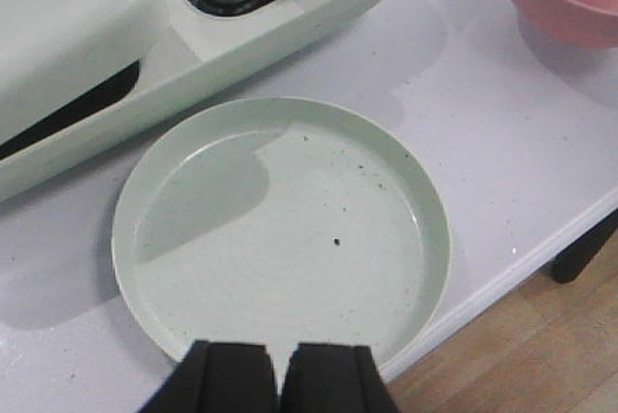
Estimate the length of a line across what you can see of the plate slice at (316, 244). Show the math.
Actual span ~ 18.4 cm
Endpoints: (118, 205), (448, 271)
Span in the image = sqrt((448 - 118)**2 + (271 - 205)**2) = 337 px
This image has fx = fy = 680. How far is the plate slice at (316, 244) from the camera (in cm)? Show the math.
Depth = focal length * actual span / span in the image = 680 * 18.4 / 337 = 37.1 cm
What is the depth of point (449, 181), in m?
0.417
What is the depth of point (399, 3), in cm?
48.5
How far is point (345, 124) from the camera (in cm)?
41.5
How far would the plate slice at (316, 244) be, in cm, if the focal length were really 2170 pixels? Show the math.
Depth = focal length * actual span / span in the image = 2170 * 18.4 / 337 = 118.5 cm
